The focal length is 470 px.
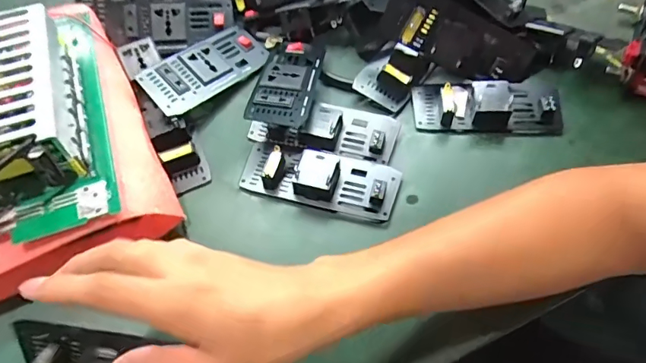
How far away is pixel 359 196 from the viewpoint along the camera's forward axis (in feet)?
1.382

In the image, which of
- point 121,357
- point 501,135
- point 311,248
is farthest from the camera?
point 501,135

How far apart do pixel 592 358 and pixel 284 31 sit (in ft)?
1.599

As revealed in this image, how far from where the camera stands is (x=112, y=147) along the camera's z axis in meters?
0.401

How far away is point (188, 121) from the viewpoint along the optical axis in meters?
0.474

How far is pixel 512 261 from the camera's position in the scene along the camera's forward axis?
301 millimetres

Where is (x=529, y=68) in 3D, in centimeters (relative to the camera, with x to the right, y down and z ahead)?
(21.2, -11.6, 48.9)

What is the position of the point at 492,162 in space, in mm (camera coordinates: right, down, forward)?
(158, -18, 442)

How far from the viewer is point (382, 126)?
18.00 inches

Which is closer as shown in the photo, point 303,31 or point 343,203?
point 343,203

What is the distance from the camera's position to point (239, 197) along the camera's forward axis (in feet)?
1.413

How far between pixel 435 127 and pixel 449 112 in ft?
0.066

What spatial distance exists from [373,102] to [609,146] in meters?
0.227

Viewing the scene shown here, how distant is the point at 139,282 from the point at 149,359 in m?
0.045

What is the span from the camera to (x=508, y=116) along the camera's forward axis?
455 millimetres

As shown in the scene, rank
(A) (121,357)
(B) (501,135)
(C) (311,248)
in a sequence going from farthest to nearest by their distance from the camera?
(B) (501,135) > (C) (311,248) > (A) (121,357)

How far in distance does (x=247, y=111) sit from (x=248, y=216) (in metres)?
0.095

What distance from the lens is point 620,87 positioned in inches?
18.93

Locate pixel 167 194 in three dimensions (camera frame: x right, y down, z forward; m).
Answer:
(-0.134, 0.011, 0.408)

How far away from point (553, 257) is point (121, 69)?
1.387 ft

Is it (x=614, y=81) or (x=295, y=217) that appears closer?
(x=295, y=217)

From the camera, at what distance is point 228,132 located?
0.477 meters
